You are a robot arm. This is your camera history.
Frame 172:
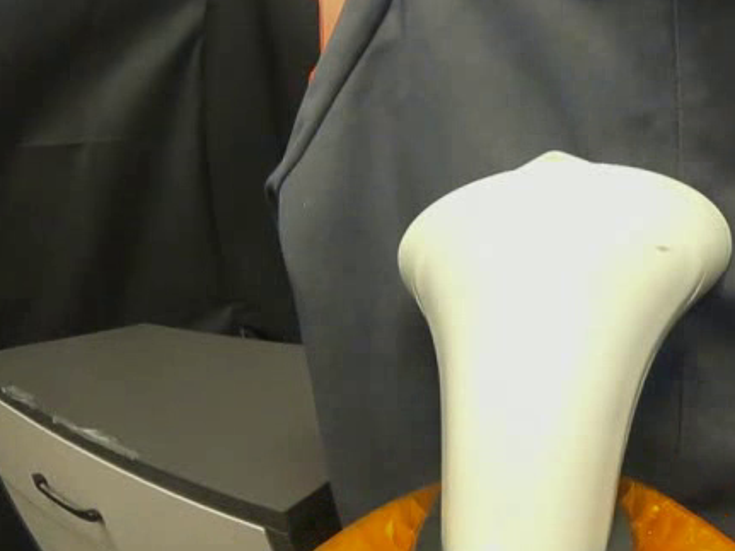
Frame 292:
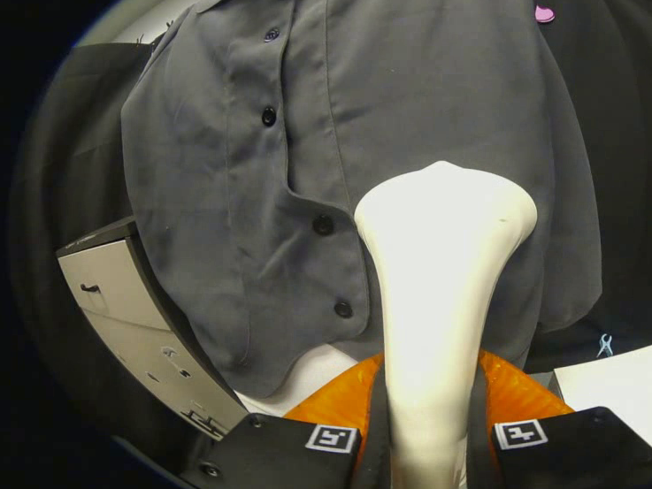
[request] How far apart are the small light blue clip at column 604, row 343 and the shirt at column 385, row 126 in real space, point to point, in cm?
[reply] 126.1 cm
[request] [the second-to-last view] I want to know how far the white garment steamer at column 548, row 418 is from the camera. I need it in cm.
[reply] 10.6 cm
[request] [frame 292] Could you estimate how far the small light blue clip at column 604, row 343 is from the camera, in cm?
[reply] 67.9 cm
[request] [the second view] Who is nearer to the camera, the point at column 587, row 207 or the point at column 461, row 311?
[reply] the point at column 461, row 311
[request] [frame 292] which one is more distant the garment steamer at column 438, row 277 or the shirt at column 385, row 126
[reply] the shirt
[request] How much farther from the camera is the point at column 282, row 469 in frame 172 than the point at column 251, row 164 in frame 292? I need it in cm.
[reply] 7.0 cm
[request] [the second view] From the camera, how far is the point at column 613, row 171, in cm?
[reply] 54.9 cm
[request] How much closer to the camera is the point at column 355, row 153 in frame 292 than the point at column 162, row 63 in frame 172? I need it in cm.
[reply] 95.9 cm
